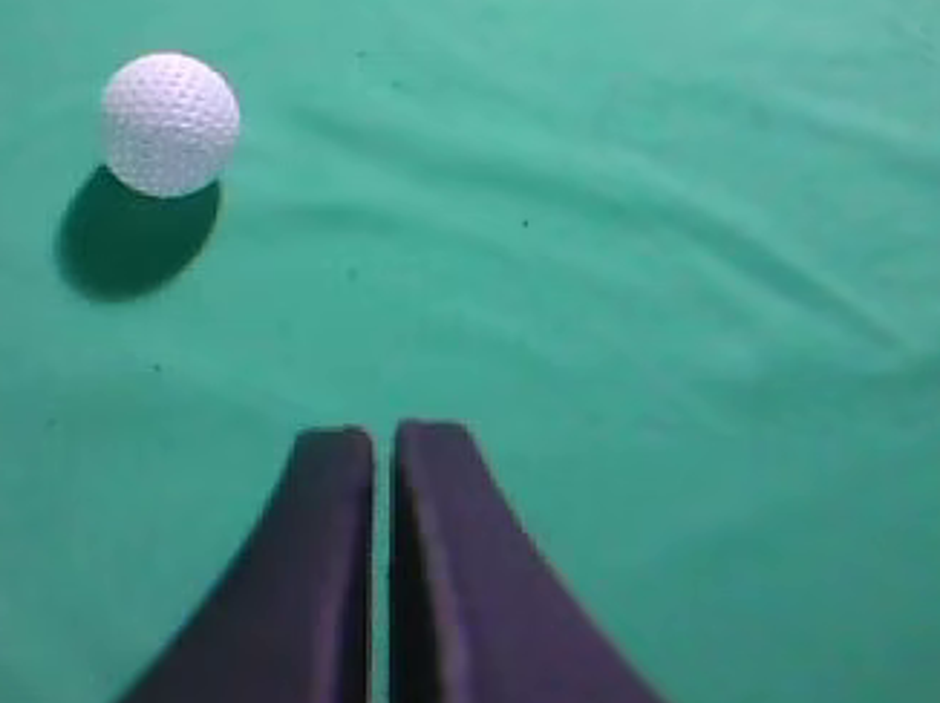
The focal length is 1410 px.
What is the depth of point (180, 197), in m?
0.403
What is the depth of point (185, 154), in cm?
37.9
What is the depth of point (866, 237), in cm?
40.5
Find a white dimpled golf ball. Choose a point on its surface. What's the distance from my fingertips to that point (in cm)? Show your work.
Where the fingertips would meet: pixel (393, 536), depth ≈ 12.0 cm
White dimpled golf ball: pixel (171, 108), depth ≈ 37.5 cm
Ahead = object depth − fingertip depth = 37.5 − 12.0 = 25.5 cm
Right of the fingertips ≈ -5.4 cm
Down from the fingertips ≈ -4.6 cm
Distance = √(ahead² + right² + down²) = √(25.5² + (-5.4)² + (-4.6)²) = 26.5 cm
